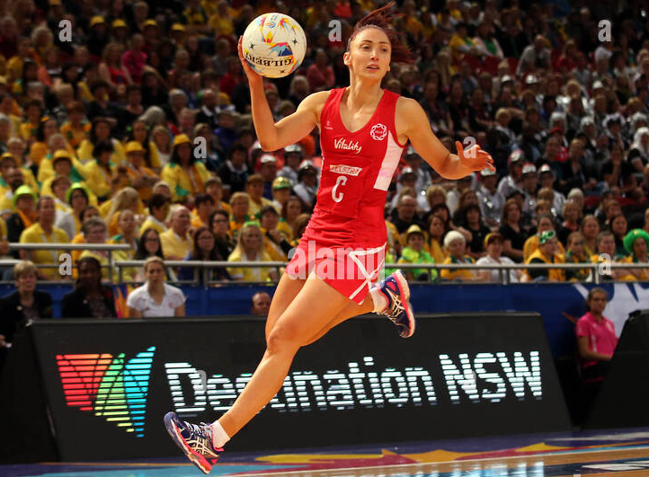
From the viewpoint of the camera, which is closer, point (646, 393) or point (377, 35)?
point (377, 35)

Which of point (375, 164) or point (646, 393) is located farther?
point (646, 393)

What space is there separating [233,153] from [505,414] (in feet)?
17.9

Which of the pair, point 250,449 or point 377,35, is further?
point 250,449

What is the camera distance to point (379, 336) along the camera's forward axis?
43.0 feet

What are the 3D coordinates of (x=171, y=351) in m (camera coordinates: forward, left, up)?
(11.89, 1.32, -0.97)

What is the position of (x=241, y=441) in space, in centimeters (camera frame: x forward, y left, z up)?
(1197, 72, -176)

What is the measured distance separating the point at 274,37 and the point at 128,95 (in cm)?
1041

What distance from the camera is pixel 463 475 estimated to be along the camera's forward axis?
9.21m

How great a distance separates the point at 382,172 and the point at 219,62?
12221 mm

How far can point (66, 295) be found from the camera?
41.1 ft

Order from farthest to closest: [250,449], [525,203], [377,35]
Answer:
[525,203] > [250,449] > [377,35]

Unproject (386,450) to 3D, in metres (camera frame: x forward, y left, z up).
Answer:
(11.90, -0.53, -1.83)

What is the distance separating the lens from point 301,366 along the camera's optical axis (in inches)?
492

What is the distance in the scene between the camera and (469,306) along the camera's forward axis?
1491 cm

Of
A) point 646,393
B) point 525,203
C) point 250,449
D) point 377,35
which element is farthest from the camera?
point 525,203

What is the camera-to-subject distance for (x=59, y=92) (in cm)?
1685

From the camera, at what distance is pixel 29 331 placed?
1129 centimetres

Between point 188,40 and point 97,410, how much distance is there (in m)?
9.45

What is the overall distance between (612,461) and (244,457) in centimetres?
309

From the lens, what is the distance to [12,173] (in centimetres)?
1436

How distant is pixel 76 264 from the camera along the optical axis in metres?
13.4

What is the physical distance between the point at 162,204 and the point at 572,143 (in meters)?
8.47
